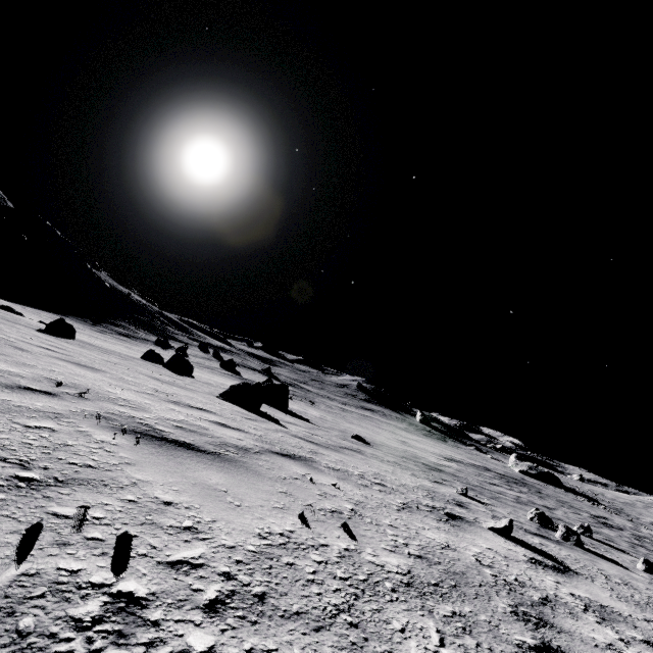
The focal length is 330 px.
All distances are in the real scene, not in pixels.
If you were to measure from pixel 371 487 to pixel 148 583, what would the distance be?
135 inches

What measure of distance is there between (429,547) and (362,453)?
5786 millimetres

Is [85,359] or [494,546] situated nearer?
[494,546]

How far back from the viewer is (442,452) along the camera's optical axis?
91.3 feet

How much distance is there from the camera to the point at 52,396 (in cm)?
299

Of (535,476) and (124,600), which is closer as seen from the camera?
(124,600)

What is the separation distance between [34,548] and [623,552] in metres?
11.1

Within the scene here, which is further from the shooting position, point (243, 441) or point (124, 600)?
point (243, 441)

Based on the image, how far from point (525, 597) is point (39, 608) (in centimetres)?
269

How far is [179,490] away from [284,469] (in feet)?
5.04

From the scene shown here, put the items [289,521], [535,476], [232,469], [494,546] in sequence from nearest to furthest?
[289,521], [232,469], [494,546], [535,476]

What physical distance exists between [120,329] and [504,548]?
1762 inches

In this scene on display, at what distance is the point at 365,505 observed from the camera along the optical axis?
10.1 ft

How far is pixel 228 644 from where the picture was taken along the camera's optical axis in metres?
0.98

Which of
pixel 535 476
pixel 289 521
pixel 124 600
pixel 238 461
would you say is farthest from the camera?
pixel 535 476

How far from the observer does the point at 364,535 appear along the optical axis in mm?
2287

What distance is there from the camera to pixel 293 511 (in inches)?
88.7

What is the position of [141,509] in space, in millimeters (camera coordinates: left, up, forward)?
(895, -885, 1577)

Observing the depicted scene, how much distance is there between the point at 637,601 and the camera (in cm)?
316

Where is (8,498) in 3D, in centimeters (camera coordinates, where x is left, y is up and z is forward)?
(127, -69, 131)

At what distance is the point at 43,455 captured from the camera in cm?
178

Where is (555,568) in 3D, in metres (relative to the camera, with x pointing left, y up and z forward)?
(-2.32, -2.45, 3.30)

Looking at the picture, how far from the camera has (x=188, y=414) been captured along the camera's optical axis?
454 centimetres
